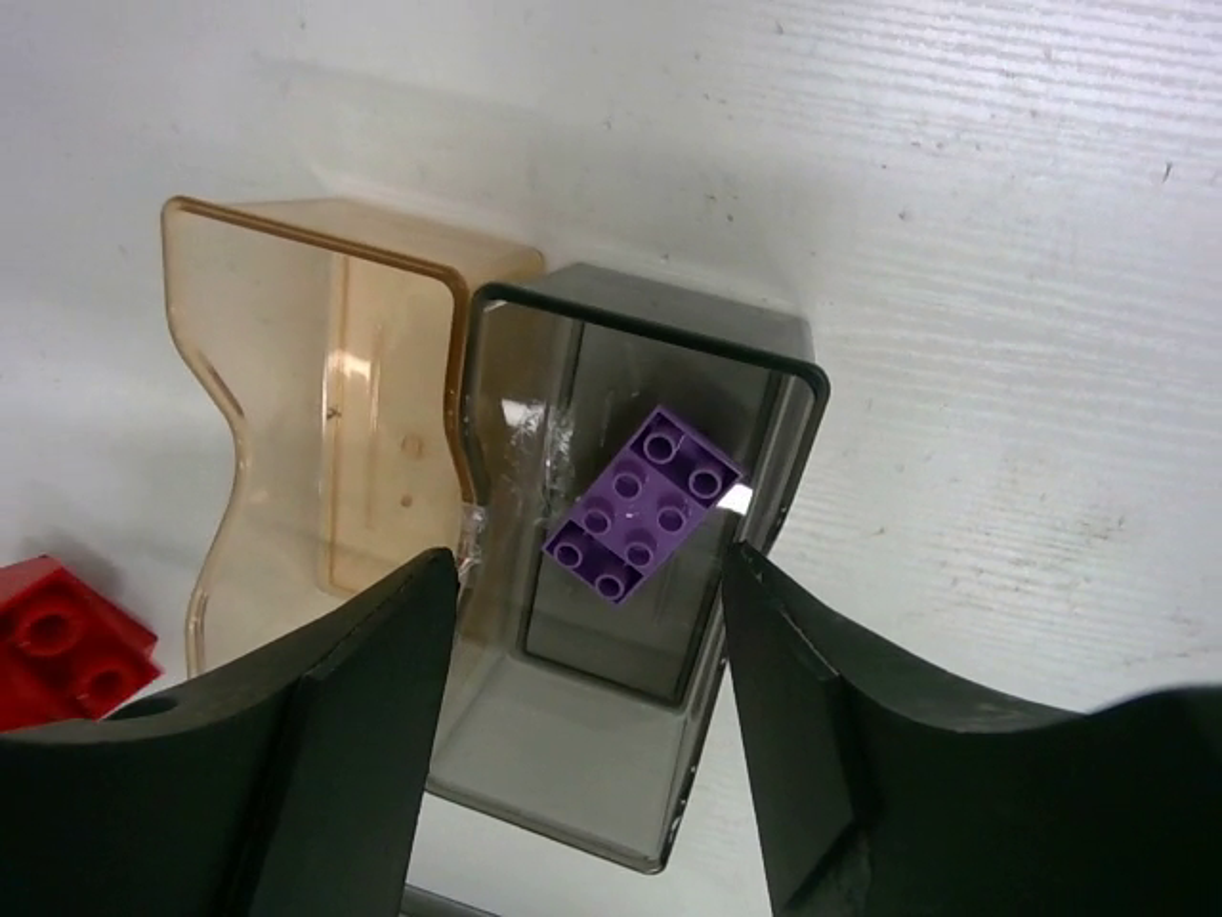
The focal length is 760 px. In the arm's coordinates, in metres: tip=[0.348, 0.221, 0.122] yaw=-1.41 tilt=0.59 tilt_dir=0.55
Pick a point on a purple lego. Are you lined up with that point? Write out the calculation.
Purple lego: at (648, 507)
Spot straight below the gripper: (656, 455)
Error right in the image ≈ -0.003 m
Error up in the image ≈ -0.017 m
Image right, in the arm's axes = (cos(yaw), sin(yaw)) = (cos(-1.41), sin(-1.41)) = (0.160, -0.987)
Image up, in the arm's axes = (-sin(yaw), cos(yaw)) = (0.987, 0.160)
Move = error right * image right + error up * image up = -0.003 * (0.160, -0.987) + (-0.017) * (0.987, 0.160) = (-0.017, 0.000) m
Target = tip + move = (0.348, 0.221) + (-0.017, 0.000) = (0.331, 0.221) m
Distance to move = sqrt((-0.017)^2 + 0.000^2) = 0.017 m
Lined up (within 0.02 m)? 0.017 < 0.02, so yes
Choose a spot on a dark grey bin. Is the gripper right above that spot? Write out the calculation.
Dark grey bin: at (573, 765)
Spot straight below the gripper: (656, 455)
Error right in the image ≈ -0.026 m
Error up in the image ≈ -0.107 m
Image right, in the arm's axes = (cos(yaw), sin(yaw)) = (cos(-1.41), sin(-1.41)) = (0.160, -0.987)
Image up, in the arm's axes = (-sin(yaw), cos(yaw)) = (0.987, 0.160)
Move = error right * image right + error up * image up = -0.026 * (0.160, -0.987) + (-0.107) * (0.987, 0.160) = (-0.110, 0.009) m
Target = tip + move = (0.348, 0.221) + (-0.110, 0.009) = (0.238, 0.230) m
Distance to move = sqrt((-0.110)^2 + 0.009^2) = 0.110 m
Lined up (within 0.02 m)? 0.110 >= 0.02, so no
